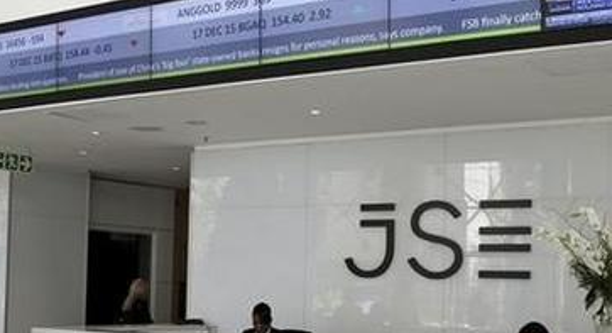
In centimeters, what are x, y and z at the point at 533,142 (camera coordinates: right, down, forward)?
(198, -20, 868)

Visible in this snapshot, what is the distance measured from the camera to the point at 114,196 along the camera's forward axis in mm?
14384

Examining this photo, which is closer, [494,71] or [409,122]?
[494,71]

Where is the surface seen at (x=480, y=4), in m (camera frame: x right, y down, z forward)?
(1.04, -0.97, 5.99)

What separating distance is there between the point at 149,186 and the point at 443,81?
8840 mm

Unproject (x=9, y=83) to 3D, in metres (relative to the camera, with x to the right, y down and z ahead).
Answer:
(-2.57, -0.71, 8.52)

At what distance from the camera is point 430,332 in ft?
29.5

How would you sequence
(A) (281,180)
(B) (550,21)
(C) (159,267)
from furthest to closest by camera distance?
1. (C) (159,267)
2. (A) (281,180)
3. (B) (550,21)

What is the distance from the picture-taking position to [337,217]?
9756 millimetres

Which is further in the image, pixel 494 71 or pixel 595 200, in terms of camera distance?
pixel 595 200

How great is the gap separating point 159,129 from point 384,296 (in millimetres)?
2724

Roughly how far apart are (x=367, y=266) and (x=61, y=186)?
5542 millimetres

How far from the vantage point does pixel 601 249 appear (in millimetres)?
6233

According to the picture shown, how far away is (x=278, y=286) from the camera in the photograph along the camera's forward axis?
33.1 feet

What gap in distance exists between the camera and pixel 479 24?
6.02 meters

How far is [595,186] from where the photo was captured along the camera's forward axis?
8343 millimetres

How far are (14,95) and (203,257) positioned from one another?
3.06 m

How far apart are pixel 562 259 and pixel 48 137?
534cm

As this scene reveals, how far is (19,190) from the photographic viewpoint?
1269 cm

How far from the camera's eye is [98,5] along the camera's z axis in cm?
787

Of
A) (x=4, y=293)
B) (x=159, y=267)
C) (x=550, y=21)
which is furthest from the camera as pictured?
(x=159, y=267)

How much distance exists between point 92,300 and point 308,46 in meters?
8.44

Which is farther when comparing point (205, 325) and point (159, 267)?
point (159, 267)
